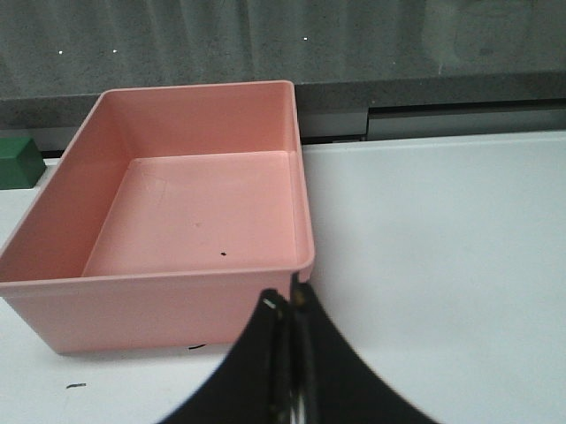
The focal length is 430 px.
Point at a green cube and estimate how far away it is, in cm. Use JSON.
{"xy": [22, 167], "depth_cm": 54.6}
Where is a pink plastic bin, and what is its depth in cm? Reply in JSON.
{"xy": [170, 214], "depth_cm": 50.6}
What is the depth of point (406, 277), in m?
0.43
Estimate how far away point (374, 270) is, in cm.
43.4
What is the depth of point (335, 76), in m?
0.57
